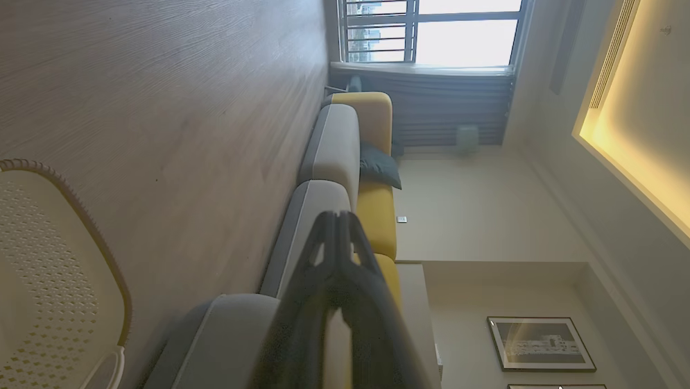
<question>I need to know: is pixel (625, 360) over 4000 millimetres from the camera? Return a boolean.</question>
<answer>False</answer>
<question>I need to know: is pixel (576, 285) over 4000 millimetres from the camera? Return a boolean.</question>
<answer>False</answer>
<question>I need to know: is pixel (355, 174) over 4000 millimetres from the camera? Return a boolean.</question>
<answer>False</answer>
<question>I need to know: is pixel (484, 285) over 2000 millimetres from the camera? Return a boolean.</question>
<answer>True</answer>
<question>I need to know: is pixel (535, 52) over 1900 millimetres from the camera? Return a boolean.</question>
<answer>True</answer>
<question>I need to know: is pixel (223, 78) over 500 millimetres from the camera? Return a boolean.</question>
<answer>True</answer>
